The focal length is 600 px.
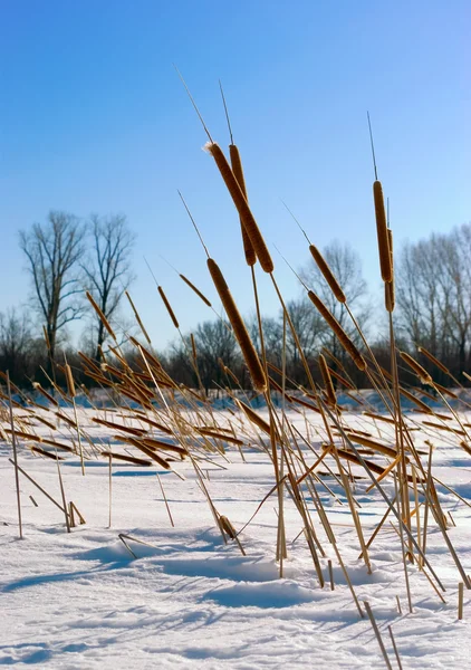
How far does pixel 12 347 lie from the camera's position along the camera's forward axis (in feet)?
59.5

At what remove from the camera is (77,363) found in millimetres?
16719

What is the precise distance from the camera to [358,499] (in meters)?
2.04

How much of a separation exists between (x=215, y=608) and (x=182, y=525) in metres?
0.53

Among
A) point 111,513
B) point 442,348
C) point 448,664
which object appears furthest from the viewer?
point 442,348

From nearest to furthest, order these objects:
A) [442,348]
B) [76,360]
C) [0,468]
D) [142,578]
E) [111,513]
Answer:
1. [142,578]
2. [111,513]
3. [0,468]
4. [76,360]
5. [442,348]

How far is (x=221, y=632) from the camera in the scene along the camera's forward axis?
82cm

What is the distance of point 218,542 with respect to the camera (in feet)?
4.26

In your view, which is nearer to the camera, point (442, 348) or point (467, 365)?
point (467, 365)

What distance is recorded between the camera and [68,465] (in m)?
2.66

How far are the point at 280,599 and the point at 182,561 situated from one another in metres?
0.25

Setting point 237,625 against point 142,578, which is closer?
point 237,625

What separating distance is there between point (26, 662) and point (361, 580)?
57 centimetres

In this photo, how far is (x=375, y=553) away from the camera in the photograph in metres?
1.20

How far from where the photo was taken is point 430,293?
80.4 feet

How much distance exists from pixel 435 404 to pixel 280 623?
42.6ft

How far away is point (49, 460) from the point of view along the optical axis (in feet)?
9.25

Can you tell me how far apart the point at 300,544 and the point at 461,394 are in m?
12.7

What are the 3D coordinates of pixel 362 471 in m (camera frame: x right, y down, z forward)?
(0.54, 0.58, 2.56)

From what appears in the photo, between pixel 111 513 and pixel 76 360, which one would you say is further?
pixel 76 360

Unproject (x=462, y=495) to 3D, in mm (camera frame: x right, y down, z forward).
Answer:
(815, 575, 2150)

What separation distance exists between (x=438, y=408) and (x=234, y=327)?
12.0 metres

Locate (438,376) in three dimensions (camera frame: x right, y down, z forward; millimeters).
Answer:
(5763, 1191, 17047)
